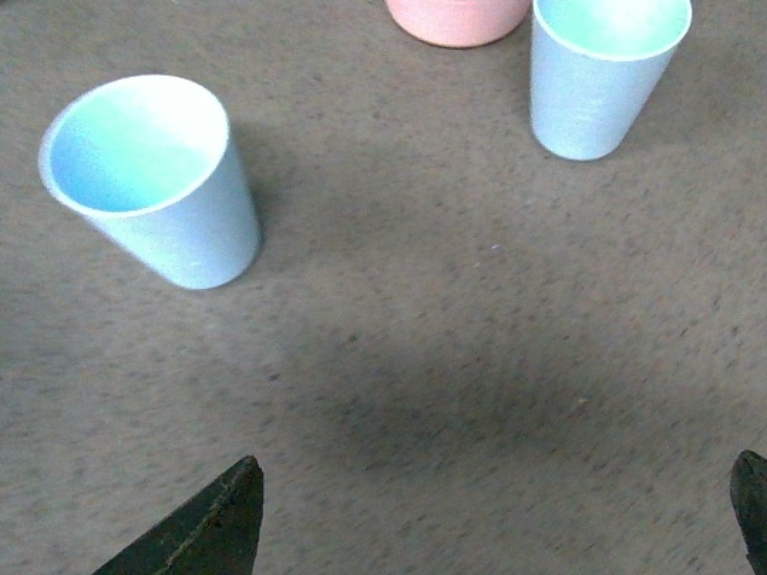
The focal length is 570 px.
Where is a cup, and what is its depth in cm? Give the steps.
Pixel: (140, 157)
Opposite edges: (115, 241), (218, 101)
Span in the image = sqrt((218 - 115)**2 + (241 - 101)**2) = 174 px
True span ~ 7.4 cm
Depth = focal length * true span / span in the image = 570 * 7.4 / 174 = 24.2 cm
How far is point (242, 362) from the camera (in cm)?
27.6
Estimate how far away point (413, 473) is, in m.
0.257
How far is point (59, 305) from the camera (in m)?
0.287
